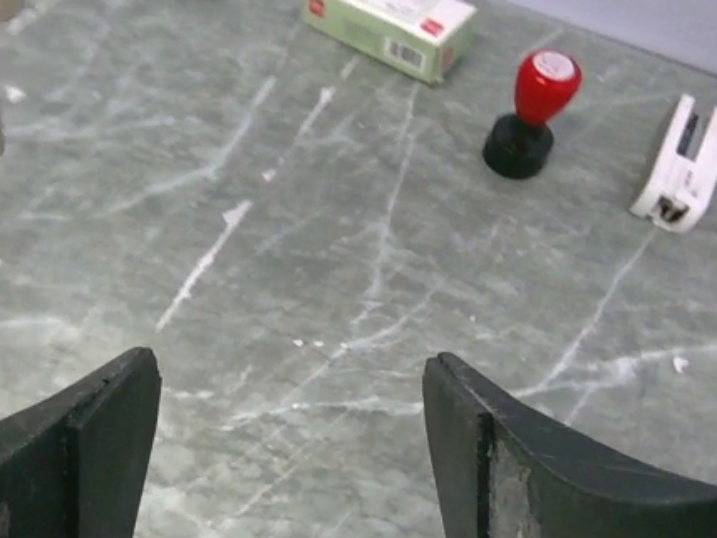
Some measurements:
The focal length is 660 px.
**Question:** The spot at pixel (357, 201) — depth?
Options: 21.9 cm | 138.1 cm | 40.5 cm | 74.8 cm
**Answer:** 40.5 cm

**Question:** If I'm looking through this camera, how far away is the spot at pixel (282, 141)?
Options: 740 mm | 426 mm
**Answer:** 426 mm

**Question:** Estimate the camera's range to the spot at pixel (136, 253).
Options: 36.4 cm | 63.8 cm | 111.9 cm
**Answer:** 36.4 cm

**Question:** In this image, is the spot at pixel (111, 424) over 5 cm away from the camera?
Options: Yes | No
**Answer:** Yes

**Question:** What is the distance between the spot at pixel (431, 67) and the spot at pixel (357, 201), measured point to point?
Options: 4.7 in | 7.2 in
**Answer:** 4.7 in

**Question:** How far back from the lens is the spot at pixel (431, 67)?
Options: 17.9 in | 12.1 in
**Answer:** 17.9 in

